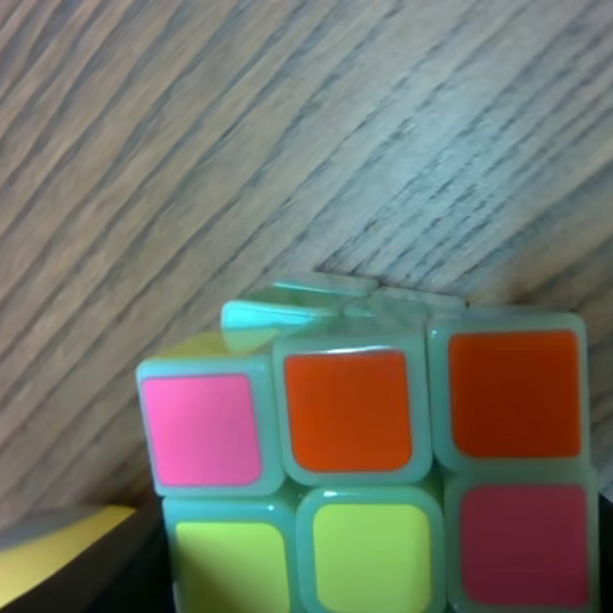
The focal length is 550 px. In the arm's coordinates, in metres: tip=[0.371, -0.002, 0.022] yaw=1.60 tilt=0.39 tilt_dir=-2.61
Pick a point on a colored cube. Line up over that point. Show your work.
Colored cube: pixel (370, 528)
Where the gripper would land: (373, 507)
Offset right in the picture ≈ 0.004 m
Offset up in the picture ≈ 0.010 m (measured in the arm's xy plane; from this camera angle, the point appears below the landing spot)
Picture right, in the arm's axes = (cos(yaw), sin(yaw)) = (cos(1.60), sin(1.60)) = (-0.029, 1.000)
Picture up, in the arm's axes = (-sin(yaw), cos(yaw)) = (-1.000, -0.029)
Move = offset right * picture right + offset up * picture up = 0.004 * (-0.029, 1.000) + 0.010 * (-1.000, -0.029) = (-0.010, 0.004) m
Goal = tip + move = (0.371, -0.002) + (-0.010, 0.004) = (0.361, 0.002) m
Distance to move = sqrt((-0.010)^2 + 0.004^2) = 0.011 m
Lined up before moving (within 0.02 m)? 0.011 < 0.02, so yes
